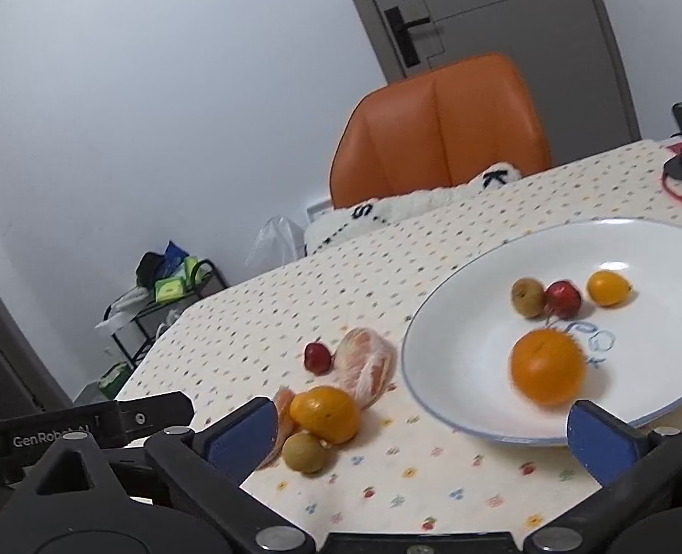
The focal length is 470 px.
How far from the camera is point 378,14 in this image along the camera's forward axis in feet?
5.034

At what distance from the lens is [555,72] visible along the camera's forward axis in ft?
4.976

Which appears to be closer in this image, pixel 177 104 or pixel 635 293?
pixel 635 293

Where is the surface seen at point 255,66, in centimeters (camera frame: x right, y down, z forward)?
(-35.8, -81.7, 170.3)

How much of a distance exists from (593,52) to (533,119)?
45.49 inches

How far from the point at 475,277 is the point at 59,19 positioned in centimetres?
233.2

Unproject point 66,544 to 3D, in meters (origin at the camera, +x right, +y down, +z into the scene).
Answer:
(-0.040, 0.036, 0.050)

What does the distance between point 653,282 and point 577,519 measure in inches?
10.37

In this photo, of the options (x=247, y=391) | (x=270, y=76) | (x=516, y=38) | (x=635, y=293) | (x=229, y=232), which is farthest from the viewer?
(x=229, y=232)

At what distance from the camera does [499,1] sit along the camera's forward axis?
4.714 ft

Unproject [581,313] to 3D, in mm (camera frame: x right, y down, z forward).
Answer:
(156, 23, 279)

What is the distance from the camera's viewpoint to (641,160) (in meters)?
0.454

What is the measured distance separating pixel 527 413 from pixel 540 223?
249 millimetres

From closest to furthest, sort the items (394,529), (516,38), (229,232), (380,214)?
(394,529) < (380,214) < (516,38) < (229,232)

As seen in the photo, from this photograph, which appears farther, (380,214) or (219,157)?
(219,157)

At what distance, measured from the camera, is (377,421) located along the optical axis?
295mm

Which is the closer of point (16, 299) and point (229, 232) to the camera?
point (229, 232)

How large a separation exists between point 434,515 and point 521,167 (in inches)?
25.23

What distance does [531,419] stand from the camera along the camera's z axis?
227 mm

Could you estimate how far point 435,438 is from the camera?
25.8cm

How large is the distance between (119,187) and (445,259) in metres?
1.981

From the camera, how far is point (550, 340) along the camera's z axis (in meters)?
0.221

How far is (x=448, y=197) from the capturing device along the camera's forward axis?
2.661 feet
